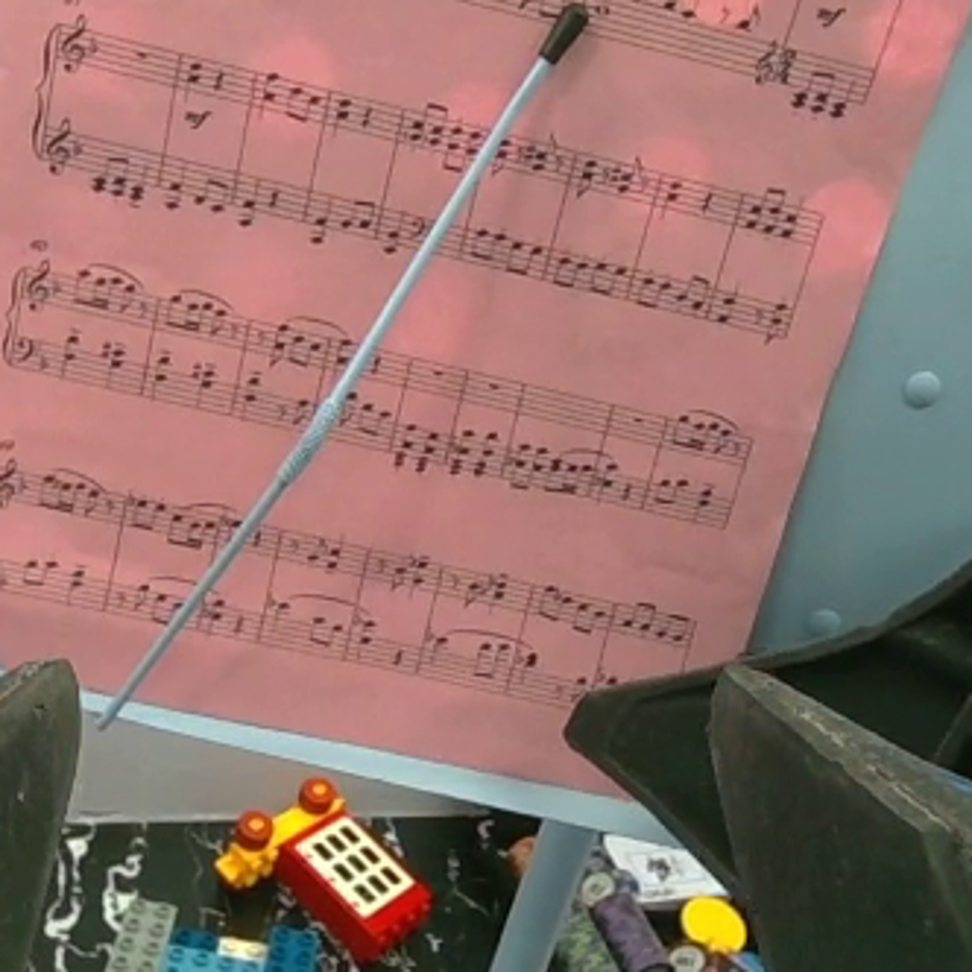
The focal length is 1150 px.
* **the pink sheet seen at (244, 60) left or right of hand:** left
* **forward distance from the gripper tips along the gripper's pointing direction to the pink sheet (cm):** 16
